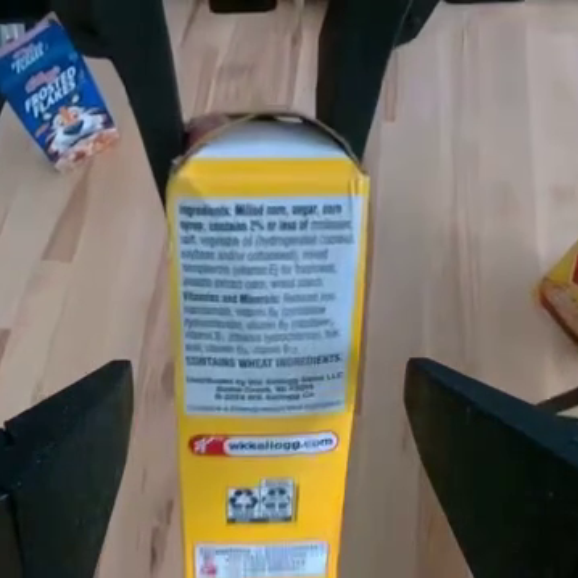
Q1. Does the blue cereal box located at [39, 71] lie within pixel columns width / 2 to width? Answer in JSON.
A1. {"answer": "no"}

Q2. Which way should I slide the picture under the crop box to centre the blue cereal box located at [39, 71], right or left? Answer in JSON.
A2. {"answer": "right"}

